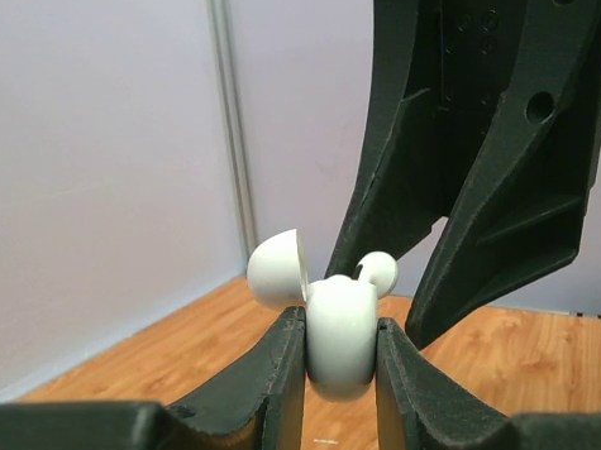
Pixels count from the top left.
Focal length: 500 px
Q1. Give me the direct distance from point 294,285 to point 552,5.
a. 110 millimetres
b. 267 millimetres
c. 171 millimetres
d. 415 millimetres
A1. a. 110 millimetres

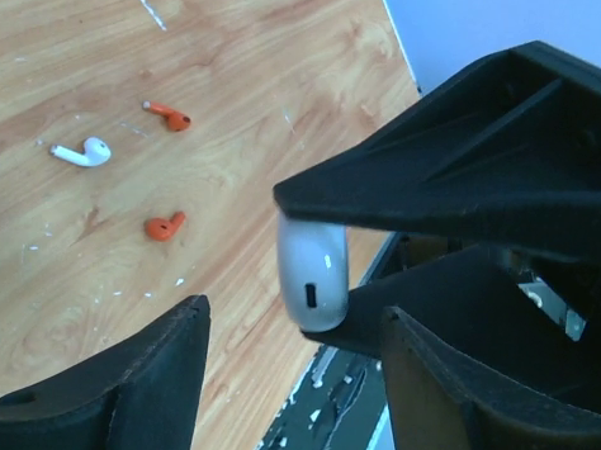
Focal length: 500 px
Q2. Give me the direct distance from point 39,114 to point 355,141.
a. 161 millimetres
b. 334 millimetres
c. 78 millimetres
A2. b. 334 millimetres

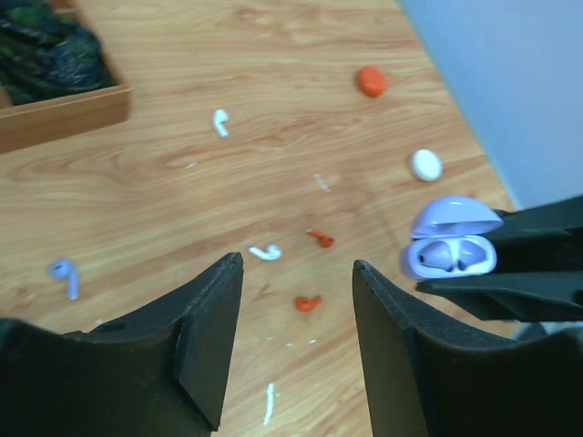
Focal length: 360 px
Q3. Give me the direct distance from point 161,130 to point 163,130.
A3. 2 millimetres.

